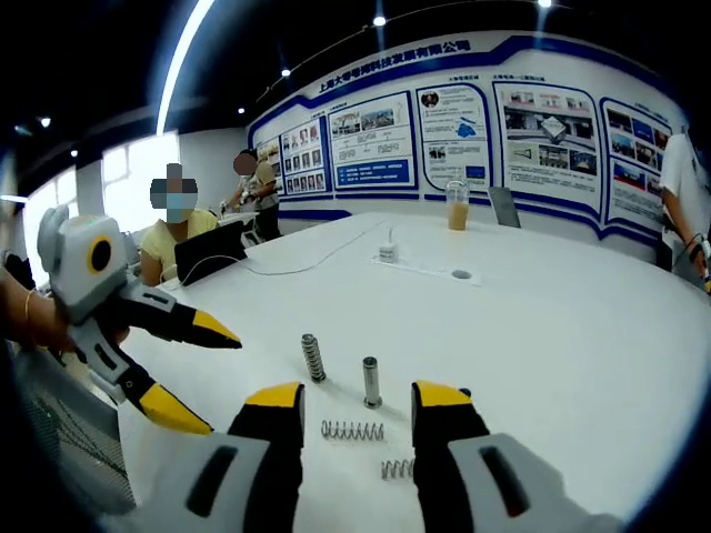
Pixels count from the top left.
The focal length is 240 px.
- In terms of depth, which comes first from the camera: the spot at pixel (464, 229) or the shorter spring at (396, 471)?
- The shorter spring at (396, 471), it seems.
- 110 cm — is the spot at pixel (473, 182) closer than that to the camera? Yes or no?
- no
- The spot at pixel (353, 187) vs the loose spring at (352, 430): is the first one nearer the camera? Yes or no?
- no
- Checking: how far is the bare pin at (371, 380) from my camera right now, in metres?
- 0.178 m, roughly.
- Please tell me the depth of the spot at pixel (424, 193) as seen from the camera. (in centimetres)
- It's roughly 217.8 cm from the lens.
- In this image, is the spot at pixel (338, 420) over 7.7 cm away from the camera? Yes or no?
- yes
